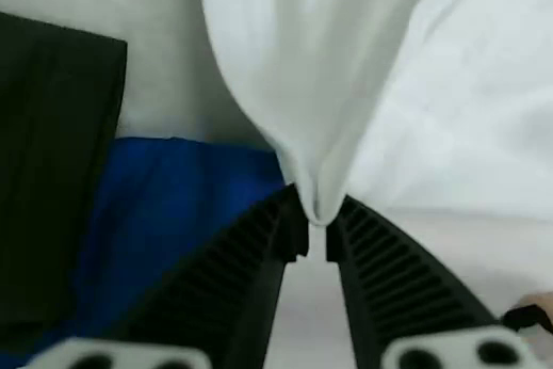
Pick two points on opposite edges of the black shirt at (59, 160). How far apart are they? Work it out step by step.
Real span: about 8.1 cm
Edge pixels: (59, 27), (59, 319)
Span in the image = 319 - 27 = 292 px
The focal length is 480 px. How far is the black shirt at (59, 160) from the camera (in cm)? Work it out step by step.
Distance = focal length * real span / span in the image = 480 * 8.1 / 292 = 13.3 cm
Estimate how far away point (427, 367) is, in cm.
7.5
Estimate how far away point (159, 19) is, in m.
0.14
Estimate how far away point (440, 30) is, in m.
0.14
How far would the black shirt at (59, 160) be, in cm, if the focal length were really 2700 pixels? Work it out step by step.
Distance = focal length * real span / span in the image = 2700 * 8.1 / 292 = 74.9 cm
